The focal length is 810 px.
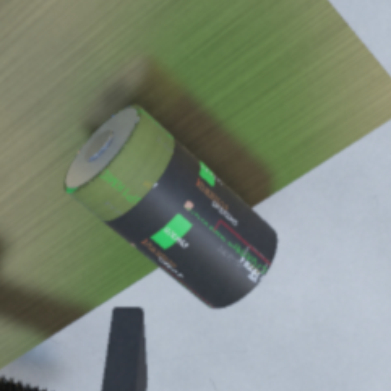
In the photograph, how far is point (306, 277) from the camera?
28.6cm

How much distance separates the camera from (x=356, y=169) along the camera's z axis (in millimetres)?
257

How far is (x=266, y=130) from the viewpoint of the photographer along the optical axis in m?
0.249

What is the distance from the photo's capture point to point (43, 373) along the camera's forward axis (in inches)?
12.71

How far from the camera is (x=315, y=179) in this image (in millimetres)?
260

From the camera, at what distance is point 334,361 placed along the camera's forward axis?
31.0 centimetres

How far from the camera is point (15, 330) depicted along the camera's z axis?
308 millimetres

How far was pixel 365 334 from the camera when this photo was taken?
0.301 meters

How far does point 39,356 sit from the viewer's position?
1.039 ft
